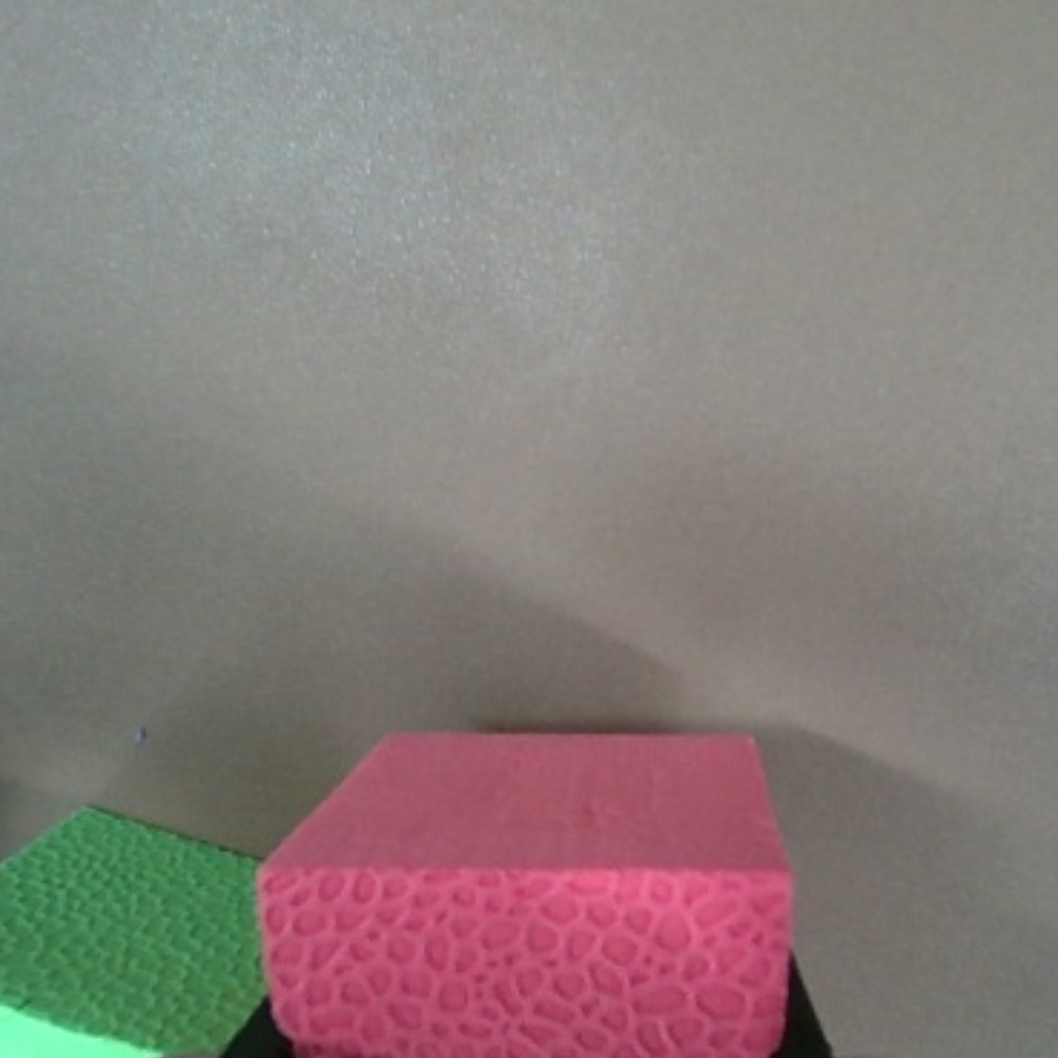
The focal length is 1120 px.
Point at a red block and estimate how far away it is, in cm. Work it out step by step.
Position in the image: (526, 933)
Endpoints: (276, 1012), (781, 1012)
Size in pixels = 781 - 276 = 505 px
Physical size ~ 5.9 cm
Distance = focal length * physical size / size in pixels = 1120 * 5.9 / 505 = 13.1 cm
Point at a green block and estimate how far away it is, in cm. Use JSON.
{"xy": [98, 956], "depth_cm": 18.2}
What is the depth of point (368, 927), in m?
0.127
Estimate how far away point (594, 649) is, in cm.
20.3
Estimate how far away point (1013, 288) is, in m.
0.182
